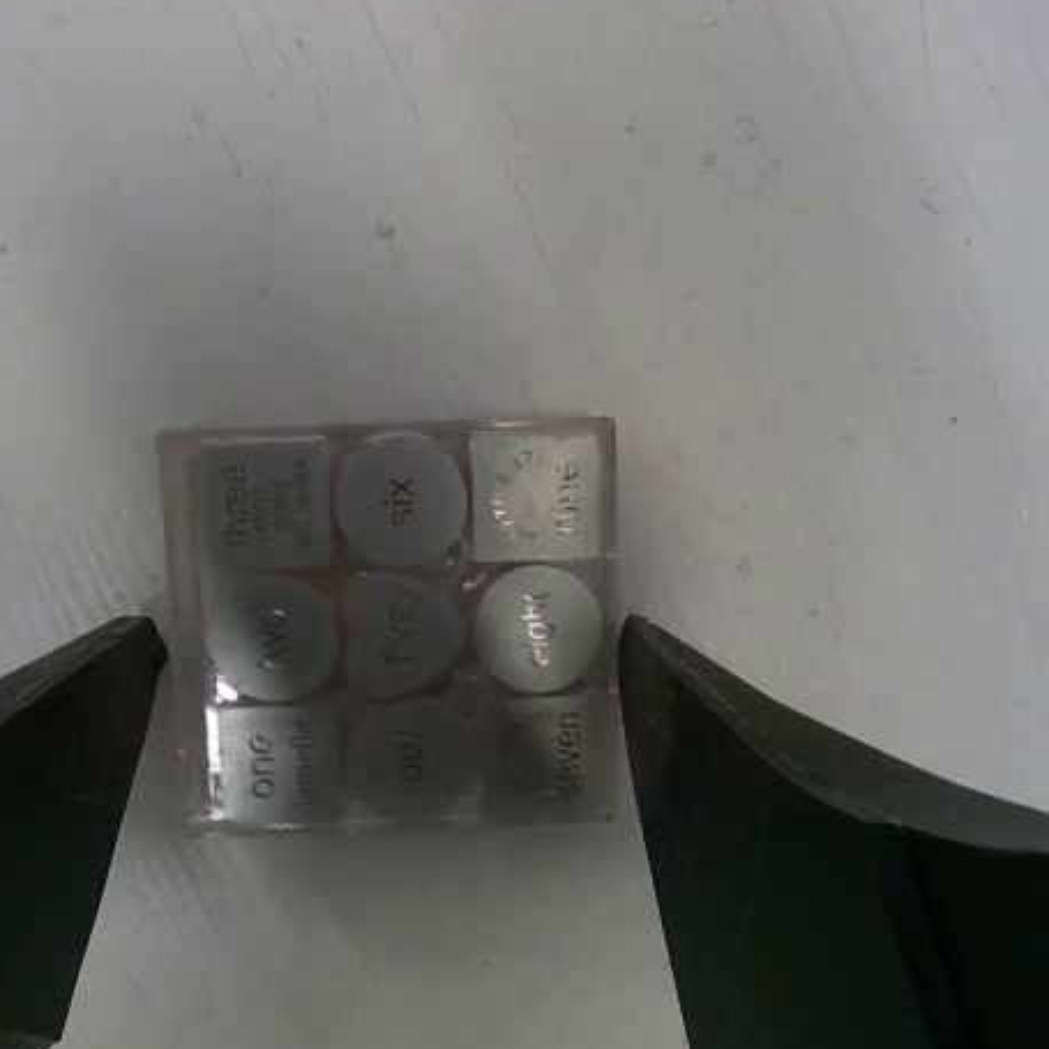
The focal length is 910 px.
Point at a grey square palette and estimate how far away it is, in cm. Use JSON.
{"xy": [390, 628], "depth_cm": 13.5}
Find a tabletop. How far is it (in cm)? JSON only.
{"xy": [791, 252], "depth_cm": 14.3}
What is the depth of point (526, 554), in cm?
13.8
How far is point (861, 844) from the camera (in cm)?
7.0
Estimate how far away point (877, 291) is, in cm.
14.4
